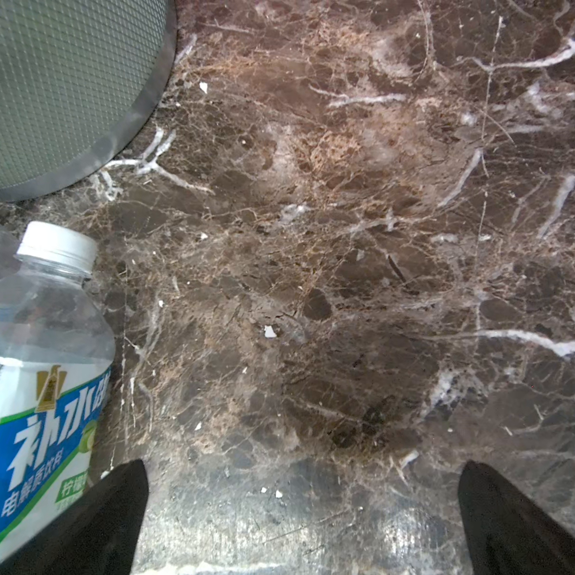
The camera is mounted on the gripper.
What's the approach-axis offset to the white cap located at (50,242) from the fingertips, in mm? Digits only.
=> 88
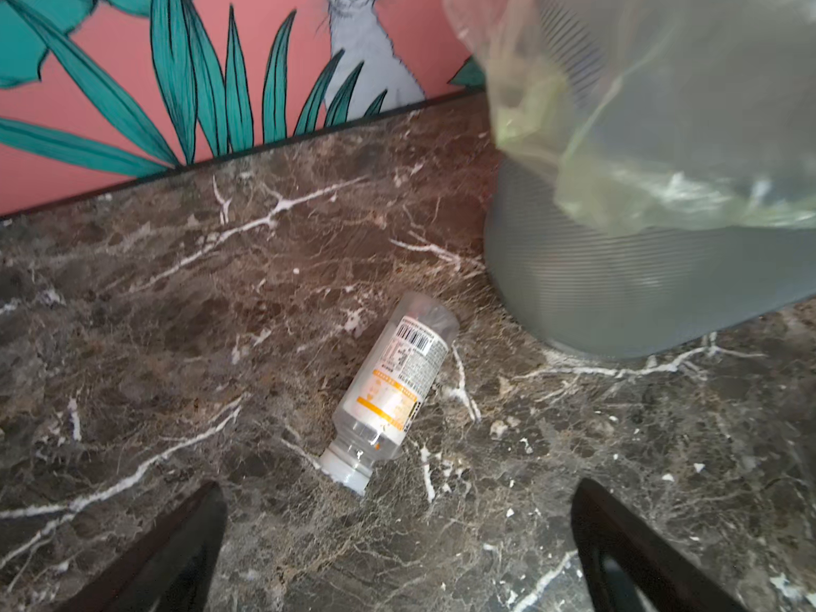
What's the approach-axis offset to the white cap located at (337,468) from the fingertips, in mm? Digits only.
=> 118
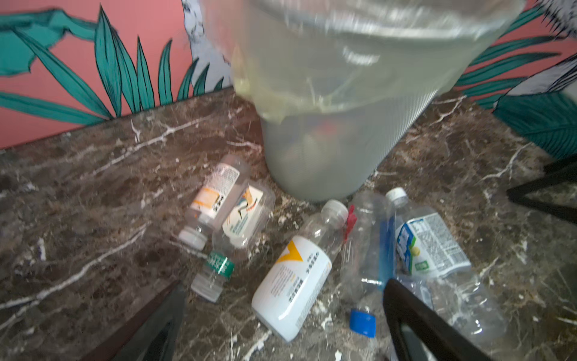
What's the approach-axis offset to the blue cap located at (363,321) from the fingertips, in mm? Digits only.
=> 83
